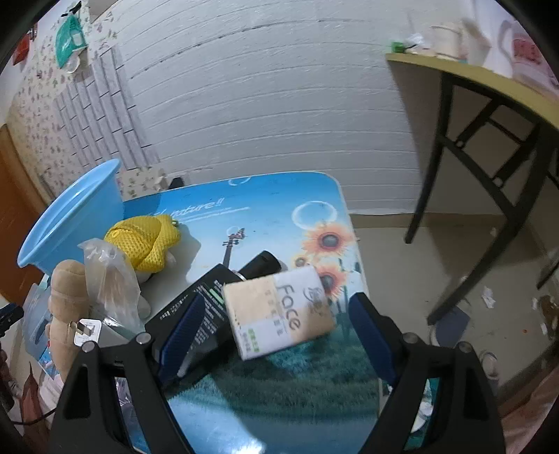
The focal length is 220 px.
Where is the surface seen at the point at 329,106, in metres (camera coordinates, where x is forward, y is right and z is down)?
(0.568, 0.164, -0.403)

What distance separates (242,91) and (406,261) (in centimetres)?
89.4

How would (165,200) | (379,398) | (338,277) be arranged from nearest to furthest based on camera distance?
(379,398)
(338,277)
(165,200)

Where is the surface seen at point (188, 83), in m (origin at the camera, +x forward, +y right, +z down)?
(0.534, -0.294, -0.505)

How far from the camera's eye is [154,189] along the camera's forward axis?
90.2cm

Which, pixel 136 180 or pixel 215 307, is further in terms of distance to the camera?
pixel 136 180

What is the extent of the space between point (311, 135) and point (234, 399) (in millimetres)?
714

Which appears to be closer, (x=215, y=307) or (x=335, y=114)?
(x=215, y=307)

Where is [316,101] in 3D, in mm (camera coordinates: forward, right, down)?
(561, 119, -416)

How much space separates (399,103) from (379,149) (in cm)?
19.1

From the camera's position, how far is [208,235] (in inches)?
9.94

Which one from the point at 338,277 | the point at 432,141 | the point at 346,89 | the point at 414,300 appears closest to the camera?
the point at 338,277

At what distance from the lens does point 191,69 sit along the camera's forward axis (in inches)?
19.52

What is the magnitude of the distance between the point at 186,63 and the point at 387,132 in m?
0.705

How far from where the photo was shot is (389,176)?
71.8 cm

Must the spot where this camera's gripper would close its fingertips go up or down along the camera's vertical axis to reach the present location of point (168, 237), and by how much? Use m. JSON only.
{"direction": "up", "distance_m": 0.035}

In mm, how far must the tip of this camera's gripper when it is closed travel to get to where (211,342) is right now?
64

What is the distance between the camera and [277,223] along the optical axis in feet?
0.818

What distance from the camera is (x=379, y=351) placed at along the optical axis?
2.75 inches

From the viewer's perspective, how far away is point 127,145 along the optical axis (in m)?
0.716

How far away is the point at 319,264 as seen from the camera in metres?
0.200

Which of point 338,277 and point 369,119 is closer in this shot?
point 338,277

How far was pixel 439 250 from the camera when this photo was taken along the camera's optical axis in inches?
30.75

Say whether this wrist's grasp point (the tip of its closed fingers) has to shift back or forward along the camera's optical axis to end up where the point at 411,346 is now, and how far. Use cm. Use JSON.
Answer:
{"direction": "back", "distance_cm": 6.7}

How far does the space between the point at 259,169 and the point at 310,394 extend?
758 mm

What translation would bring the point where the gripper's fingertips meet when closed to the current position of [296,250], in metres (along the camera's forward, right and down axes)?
(0.088, 0.018, -0.021)

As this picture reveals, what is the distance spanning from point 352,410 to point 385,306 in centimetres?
69.9
